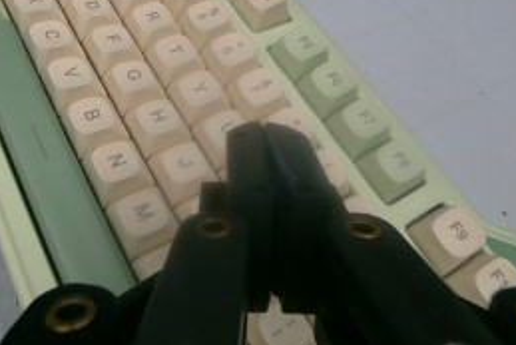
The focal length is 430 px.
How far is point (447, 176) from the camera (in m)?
0.197
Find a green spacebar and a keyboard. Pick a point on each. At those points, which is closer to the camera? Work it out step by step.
Green spacebar: at (90, 262), depth ≈ 11.8 cm
Keyboard: at (124, 40), depth ≈ 15.9 cm
Depths: 11.8 < 15.9
Answer: green spacebar
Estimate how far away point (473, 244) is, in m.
0.134
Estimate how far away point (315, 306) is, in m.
0.080
